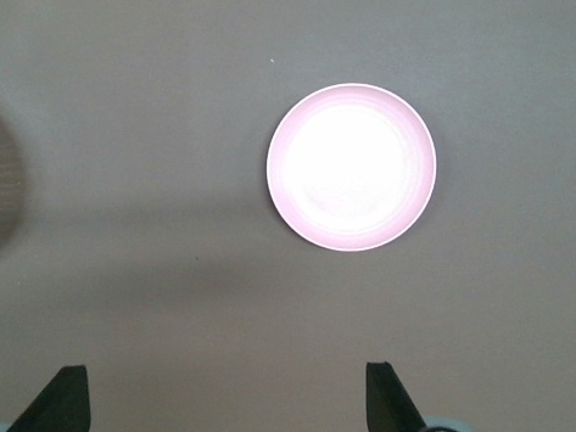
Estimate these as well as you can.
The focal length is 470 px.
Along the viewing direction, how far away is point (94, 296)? 609 millimeters.
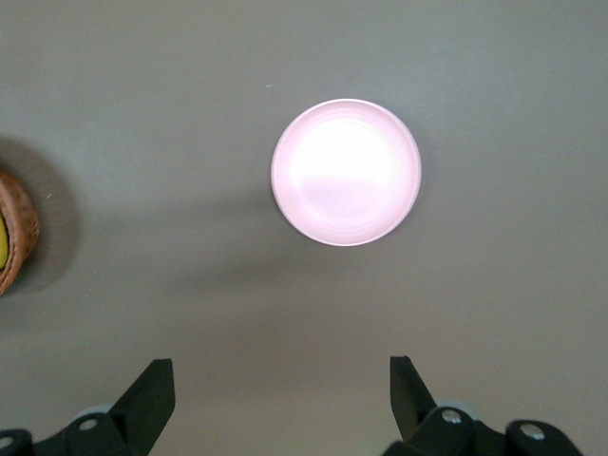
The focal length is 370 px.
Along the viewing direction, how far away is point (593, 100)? 477 millimeters.
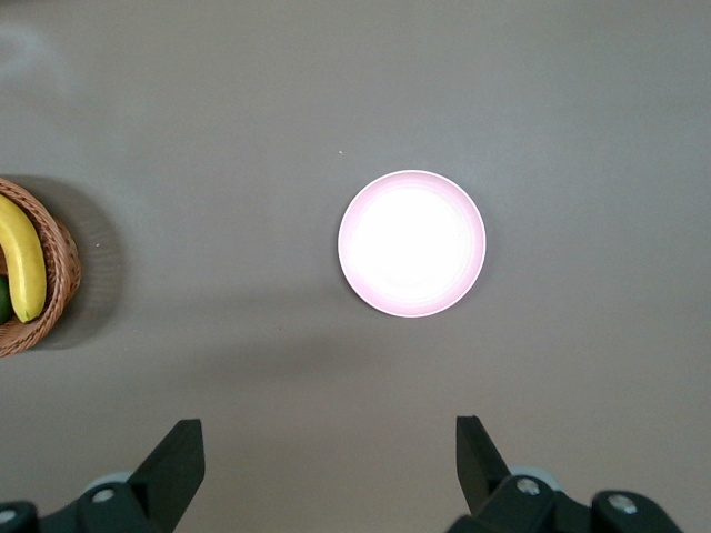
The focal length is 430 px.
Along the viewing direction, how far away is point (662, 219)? 586 millimeters.
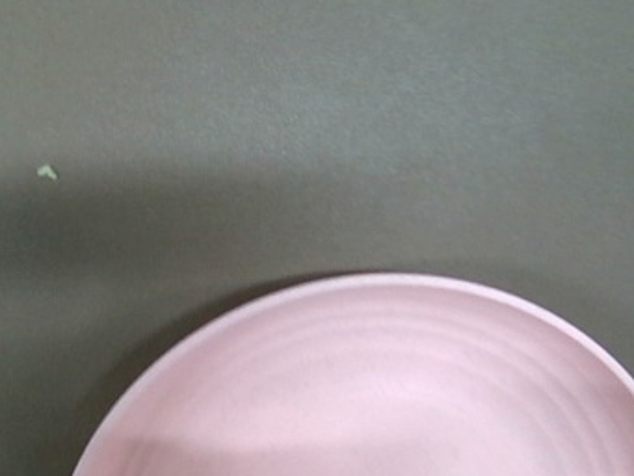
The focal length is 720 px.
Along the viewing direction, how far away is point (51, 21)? 211 millimeters.
